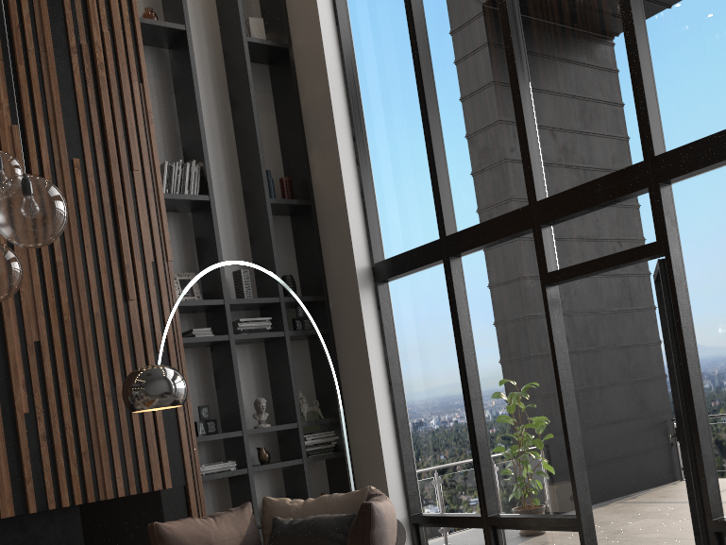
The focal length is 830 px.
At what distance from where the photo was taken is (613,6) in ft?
17.0

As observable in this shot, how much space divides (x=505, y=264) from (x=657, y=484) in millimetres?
5082

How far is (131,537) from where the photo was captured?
18.2ft

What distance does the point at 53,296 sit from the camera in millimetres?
5428

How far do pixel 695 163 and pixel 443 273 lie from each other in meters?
2.14

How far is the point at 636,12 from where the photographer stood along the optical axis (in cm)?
498

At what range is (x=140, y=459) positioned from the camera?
5.51 metres

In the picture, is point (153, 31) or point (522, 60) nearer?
point (522, 60)

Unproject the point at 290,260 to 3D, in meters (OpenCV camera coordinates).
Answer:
(-0.63, -0.10, 7.26)

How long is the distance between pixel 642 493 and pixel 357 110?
534 cm

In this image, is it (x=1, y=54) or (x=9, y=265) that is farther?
(x=1, y=54)

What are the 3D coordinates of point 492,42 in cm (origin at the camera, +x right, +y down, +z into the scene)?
(88, -154, 593)

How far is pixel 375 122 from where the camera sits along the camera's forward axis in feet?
22.7

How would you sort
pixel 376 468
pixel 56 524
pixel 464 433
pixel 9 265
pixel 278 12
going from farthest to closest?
pixel 278 12
pixel 376 468
pixel 464 433
pixel 56 524
pixel 9 265

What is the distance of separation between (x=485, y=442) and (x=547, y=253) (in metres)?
1.46

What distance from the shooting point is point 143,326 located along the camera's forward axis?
227 inches

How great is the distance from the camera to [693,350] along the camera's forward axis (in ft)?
15.3

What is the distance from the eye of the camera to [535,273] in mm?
5602

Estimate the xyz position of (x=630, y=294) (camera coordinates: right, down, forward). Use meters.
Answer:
(3.15, 0.27, 9.90)

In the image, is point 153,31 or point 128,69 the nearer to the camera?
point 128,69

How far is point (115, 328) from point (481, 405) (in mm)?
2649

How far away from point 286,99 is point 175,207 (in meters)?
1.50

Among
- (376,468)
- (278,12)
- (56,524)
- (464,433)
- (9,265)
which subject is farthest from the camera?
(278,12)
